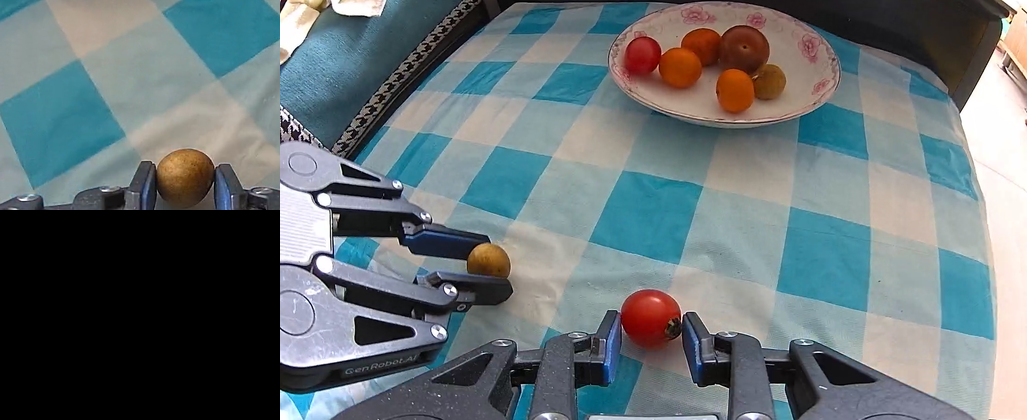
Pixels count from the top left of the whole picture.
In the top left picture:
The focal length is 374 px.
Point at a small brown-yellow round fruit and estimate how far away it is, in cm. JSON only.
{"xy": [186, 177], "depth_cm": 13.9}
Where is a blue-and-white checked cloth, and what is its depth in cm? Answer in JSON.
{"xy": [62, 48], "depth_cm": 21.0}
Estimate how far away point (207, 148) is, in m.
0.180
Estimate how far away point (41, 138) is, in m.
0.184
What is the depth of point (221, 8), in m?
0.219
